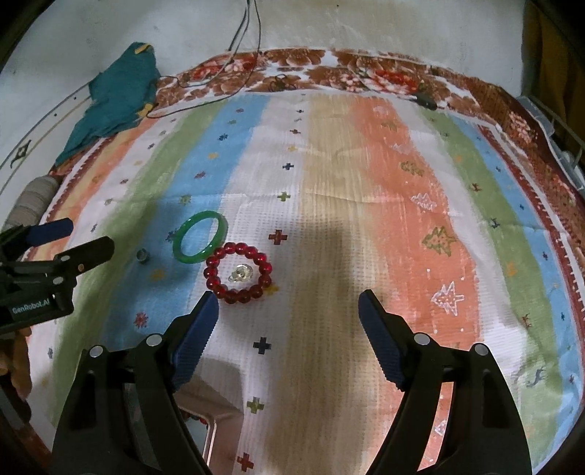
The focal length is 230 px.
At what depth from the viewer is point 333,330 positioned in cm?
18.6

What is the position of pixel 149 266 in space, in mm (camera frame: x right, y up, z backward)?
(-176, -34, -237)

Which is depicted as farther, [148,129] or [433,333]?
[148,129]

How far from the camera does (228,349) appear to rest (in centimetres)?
18.1

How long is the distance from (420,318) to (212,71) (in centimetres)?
96.8

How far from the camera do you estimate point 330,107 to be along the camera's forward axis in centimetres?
44.0

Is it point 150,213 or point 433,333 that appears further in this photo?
point 150,213

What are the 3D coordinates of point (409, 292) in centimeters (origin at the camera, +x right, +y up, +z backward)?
(11.8, -5.4, -19.9)

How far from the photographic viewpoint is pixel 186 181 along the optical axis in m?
0.321

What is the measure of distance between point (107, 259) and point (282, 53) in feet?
2.817

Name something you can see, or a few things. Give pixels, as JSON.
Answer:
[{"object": "metal ring", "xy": [143, 254]}, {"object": "bangle", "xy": [200, 241]}, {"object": "red bracelet", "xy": [238, 272]}]

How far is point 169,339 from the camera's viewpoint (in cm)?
7.2

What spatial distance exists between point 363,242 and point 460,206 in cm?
18.1

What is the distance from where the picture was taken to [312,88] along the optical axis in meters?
0.520

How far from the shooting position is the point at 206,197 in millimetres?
293

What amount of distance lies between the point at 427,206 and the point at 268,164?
233 millimetres

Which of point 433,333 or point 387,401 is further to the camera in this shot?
point 433,333

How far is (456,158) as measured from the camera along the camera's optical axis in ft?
1.081
